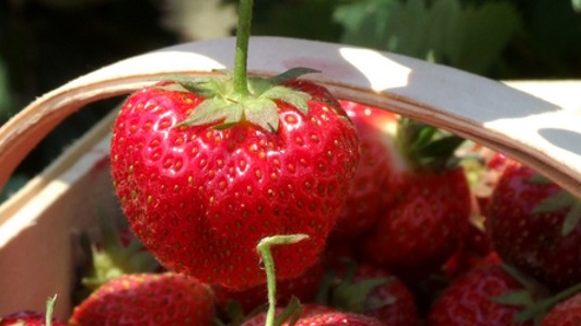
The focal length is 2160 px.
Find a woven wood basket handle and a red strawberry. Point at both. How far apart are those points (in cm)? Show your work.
Woven wood basket handle: pixel (428, 104), depth ≈ 37.3 cm
Red strawberry: pixel (231, 173), depth ≈ 36.5 cm
Offset in the image plane ≈ 3.6 cm
Depth offset = 37.3 - 36.5 = 0.8 cm
Straight-line distance = √(offset in the image plane² + depth offset²) = √(3.6² + 0.8²) = 3.7 cm
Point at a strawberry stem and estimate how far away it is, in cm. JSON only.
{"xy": [244, 15], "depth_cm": 36.2}
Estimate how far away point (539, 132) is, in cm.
36.9
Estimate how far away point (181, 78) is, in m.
0.38
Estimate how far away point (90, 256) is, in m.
0.47
